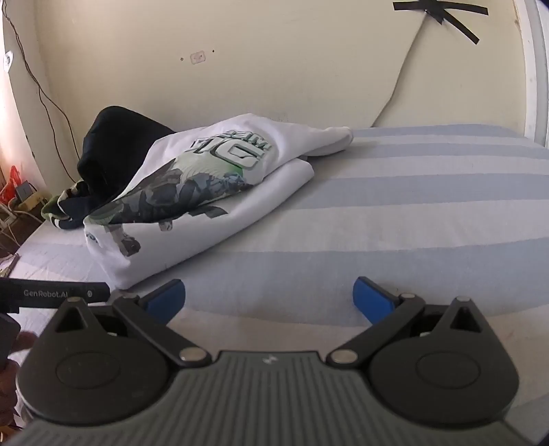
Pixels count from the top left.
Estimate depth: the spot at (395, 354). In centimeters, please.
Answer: The depth is 5.6 cm.
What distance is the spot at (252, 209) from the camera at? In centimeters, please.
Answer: About 24.9 cm from the camera.
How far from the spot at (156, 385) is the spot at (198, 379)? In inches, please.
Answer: Estimated: 0.4 in.
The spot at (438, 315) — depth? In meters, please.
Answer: Roughly 0.078 m.
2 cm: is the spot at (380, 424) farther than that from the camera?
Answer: Yes
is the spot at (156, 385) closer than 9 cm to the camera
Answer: Yes
